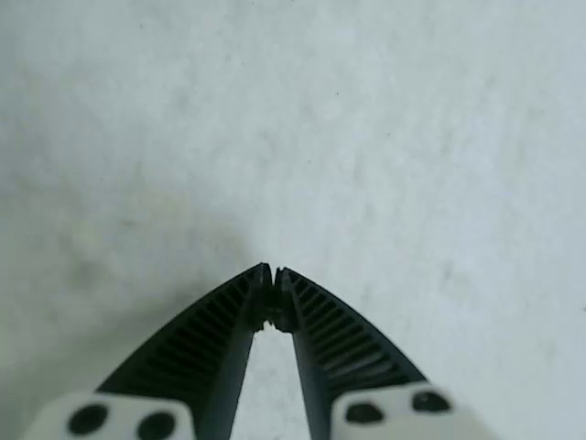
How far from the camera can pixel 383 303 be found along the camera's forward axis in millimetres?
163

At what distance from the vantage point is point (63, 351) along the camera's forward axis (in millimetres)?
124

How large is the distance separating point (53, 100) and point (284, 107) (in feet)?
0.243

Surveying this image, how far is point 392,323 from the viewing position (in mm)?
165

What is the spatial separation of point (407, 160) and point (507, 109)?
61mm

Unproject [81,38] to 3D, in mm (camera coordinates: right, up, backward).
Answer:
(-70, 57, -130)

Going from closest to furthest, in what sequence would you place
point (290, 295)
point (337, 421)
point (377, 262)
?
point (337, 421), point (290, 295), point (377, 262)

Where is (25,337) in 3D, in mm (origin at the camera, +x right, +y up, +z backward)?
(-81, -34, -120)

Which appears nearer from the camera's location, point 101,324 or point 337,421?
point 337,421

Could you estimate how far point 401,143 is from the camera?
16.9 centimetres

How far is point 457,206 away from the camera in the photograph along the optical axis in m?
0.178

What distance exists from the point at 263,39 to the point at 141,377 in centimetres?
11.8

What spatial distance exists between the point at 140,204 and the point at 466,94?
0.465 feet

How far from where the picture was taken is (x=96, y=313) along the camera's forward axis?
0.127m

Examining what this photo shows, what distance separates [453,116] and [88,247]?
5.90 inches

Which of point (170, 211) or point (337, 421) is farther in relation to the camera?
point (170, 211)

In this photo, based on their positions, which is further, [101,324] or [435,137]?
[435,137]

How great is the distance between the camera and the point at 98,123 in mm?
130

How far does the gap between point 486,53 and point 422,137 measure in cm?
5.4

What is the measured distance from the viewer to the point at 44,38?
0.414 feet

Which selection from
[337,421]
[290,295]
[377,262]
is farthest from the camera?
[377,262]

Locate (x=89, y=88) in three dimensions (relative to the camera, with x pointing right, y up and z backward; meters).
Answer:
(-0.067, 0.041, -0.130)

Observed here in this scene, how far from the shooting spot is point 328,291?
11.5 centimetres
